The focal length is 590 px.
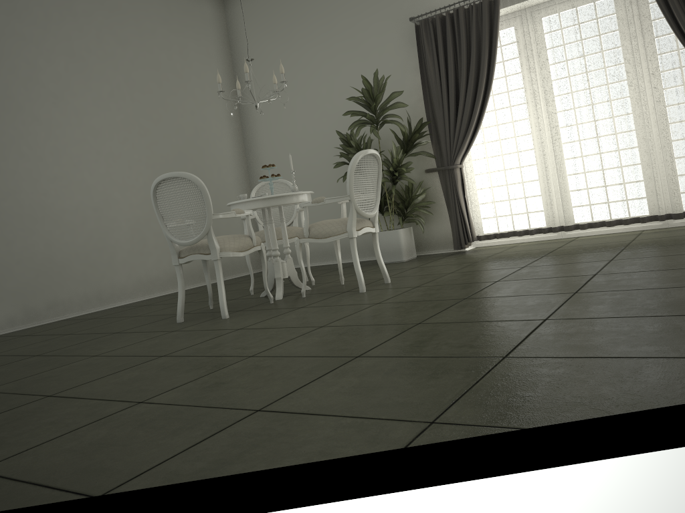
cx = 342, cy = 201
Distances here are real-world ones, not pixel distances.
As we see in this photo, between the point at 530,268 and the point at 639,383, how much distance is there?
2.72 m

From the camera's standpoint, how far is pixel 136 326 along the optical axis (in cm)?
440

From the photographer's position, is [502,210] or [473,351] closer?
[473,351]

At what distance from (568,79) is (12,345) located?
17.9 ft

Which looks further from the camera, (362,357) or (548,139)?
(548,139)

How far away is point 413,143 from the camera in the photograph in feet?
21.1

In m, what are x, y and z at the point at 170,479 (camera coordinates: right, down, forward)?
(-0.42, 0.69, 1.45)

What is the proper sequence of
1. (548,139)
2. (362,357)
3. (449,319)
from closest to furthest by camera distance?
(362,357), (449,319), (548,139)

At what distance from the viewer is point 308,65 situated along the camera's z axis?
762 cm

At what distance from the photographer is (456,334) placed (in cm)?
254

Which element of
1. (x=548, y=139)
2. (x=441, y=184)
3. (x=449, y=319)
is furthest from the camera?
(x=441, y=184)

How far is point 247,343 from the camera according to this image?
308 centimetres

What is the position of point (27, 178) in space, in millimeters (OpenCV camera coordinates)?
(-3006, -217, 5640)

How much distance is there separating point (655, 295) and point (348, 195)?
2213 millimetres

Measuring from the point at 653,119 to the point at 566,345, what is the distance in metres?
4.20

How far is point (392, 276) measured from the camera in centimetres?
516

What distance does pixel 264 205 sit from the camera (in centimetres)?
464

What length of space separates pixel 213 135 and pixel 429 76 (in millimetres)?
3014

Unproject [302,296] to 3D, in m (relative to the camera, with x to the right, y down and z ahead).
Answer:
(-0.32, 0.76, 4.71)

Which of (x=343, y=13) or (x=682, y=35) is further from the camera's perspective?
(x=343, y=13)

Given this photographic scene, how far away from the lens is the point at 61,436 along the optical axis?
6.37 ft

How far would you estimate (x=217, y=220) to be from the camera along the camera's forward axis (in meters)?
7.65

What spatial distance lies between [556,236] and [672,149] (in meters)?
1.45
